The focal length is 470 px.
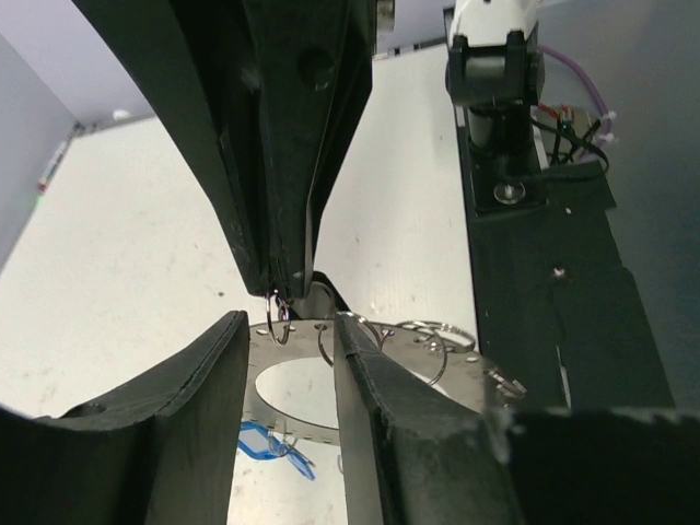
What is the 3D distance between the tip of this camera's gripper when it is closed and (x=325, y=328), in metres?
0.01

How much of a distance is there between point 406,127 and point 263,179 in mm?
531

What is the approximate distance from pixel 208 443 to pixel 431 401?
42mm

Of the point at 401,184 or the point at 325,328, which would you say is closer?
the point at 325,328

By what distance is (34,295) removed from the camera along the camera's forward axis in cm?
64.9

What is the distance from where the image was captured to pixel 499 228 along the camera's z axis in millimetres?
498

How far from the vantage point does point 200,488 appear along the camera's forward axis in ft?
0.26

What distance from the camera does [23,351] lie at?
590mm

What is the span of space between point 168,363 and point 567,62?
65.1cm

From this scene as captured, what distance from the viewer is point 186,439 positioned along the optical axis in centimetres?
7.0

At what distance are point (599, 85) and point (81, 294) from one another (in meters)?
0.71

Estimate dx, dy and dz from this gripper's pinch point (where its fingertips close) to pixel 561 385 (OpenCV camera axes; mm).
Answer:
(189, 81, 248)

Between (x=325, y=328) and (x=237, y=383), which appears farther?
(x=325, y=328)

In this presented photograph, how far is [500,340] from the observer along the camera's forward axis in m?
0.43

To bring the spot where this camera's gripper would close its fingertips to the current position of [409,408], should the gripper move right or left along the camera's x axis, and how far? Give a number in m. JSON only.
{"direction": "right", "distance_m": 0.029}

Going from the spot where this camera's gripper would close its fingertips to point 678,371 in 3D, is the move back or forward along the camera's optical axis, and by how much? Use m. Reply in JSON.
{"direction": "forward", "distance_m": 0.235}

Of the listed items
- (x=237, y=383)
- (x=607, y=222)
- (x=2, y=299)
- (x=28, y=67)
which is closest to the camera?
(x=237, y=383)

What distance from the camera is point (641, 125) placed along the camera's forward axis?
52.7 centimetres

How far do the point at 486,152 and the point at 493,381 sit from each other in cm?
41.5

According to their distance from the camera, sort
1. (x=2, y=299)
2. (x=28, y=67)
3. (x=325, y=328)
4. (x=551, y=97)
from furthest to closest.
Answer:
1. (x=28, y=67)
2. (x=2, y=299)
3. (x=551, y=97)
4. (x=325, y=328)

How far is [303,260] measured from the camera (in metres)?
0.14

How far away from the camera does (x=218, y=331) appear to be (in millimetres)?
121

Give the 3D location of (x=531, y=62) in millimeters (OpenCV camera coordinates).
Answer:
(160, -178, 437)

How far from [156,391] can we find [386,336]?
89 millimetres

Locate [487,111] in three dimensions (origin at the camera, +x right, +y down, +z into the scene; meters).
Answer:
(0.136, -0.151, 0.488)

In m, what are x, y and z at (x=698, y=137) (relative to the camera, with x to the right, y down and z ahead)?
(0.343, -0.124, 0.500)

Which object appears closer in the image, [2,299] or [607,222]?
[607,222]
